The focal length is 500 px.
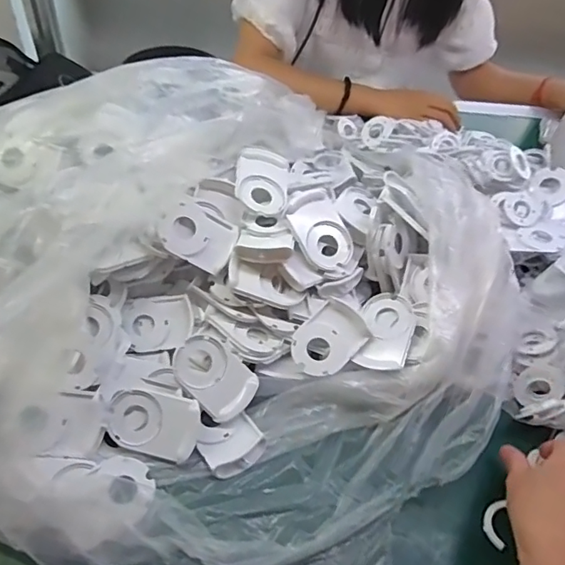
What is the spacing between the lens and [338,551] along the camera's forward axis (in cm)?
40.3

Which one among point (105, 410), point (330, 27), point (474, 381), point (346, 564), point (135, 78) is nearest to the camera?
point (346, 564)

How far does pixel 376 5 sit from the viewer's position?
933 mm

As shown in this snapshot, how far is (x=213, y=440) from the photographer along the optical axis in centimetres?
45.9

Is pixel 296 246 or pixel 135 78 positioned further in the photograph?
pixel 135 78

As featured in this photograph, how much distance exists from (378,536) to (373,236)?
0.293 meters

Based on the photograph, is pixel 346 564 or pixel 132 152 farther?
pixel 132 152

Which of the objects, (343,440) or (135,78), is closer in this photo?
(343,440)

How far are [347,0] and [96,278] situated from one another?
29.56 inches

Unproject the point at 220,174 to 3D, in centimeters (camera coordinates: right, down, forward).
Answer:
(-7.0, -11.7, 56.0)

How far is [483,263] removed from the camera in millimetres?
530

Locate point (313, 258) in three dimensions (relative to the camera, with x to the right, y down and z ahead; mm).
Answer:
(31, -24, 523)

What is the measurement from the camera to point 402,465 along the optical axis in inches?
17.76

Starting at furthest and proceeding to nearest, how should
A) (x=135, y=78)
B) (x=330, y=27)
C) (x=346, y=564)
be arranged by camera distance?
1. (x=330, y=27)
2. (x=135, y=78)
3. (x=346, y=564)

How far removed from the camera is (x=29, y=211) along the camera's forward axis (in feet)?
1.412

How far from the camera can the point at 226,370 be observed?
477mm

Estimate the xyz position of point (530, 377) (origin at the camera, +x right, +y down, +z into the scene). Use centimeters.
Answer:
(25.2, 9.9, 52.0)

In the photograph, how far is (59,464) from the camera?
0.410 m

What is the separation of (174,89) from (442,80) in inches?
27.56

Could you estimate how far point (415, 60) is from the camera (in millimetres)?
1085

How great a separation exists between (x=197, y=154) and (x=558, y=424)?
0.454 m

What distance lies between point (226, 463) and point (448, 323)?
247 mm

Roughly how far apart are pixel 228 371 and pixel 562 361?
0.341 meters
